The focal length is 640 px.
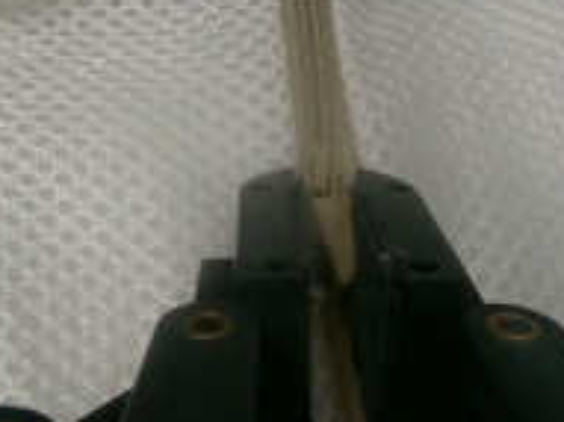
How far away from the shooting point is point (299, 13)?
0.136 metres

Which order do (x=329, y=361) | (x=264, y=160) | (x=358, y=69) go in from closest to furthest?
(x=329, y=361), (x=264, y=160), (x=358, y=69)

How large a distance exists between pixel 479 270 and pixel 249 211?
0.046 metres

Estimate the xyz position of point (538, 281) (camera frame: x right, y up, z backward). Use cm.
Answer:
(4.7, -1.3, -12.0)

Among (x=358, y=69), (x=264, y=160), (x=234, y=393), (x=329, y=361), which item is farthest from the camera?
(x=358, y=69)

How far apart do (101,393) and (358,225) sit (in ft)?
0.152

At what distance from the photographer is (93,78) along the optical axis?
0.428 ft

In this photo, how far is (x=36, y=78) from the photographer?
0.130 meters

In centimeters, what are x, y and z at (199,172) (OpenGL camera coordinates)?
(-1.5, 0.7, -11.9)

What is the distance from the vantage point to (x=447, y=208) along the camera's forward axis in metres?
0.120

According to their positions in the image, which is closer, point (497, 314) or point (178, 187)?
point (497, 314)

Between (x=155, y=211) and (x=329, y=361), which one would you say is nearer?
(x=329, y=361)

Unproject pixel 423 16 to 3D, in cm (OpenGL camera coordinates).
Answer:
(3.1, 4.3, -14.2)

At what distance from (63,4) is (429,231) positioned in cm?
9.7

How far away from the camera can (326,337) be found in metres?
0.093

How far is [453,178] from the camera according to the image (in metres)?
0.128

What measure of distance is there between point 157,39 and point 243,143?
3.7cm

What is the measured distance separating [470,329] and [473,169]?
0.222 ft

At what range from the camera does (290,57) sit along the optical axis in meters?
0.132

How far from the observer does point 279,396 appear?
74mm

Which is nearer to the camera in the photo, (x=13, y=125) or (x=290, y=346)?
(x=290, y=346)

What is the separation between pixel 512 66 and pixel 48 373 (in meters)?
0.110

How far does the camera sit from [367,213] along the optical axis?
0.087 metres
